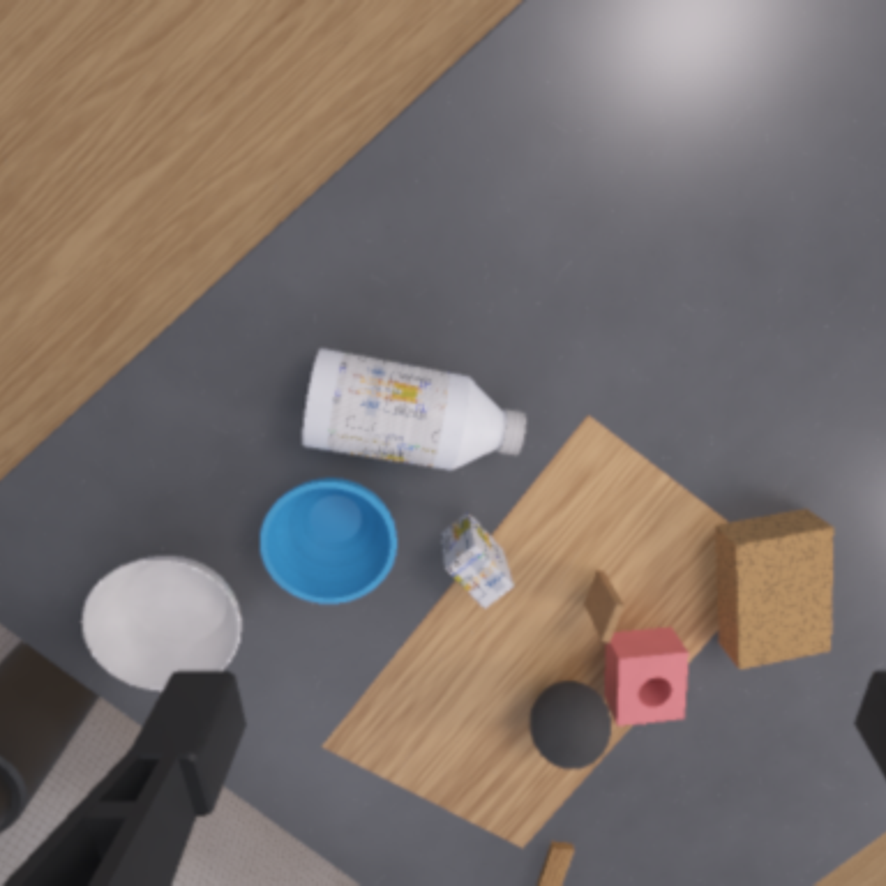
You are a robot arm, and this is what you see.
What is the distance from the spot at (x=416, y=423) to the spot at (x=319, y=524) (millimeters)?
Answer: 133
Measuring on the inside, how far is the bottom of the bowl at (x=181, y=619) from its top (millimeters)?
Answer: 34
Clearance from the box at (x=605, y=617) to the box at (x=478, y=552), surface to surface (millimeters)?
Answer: 80
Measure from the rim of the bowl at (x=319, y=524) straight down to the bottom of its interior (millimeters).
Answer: 44
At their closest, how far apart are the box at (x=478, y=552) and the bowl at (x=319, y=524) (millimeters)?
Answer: 34
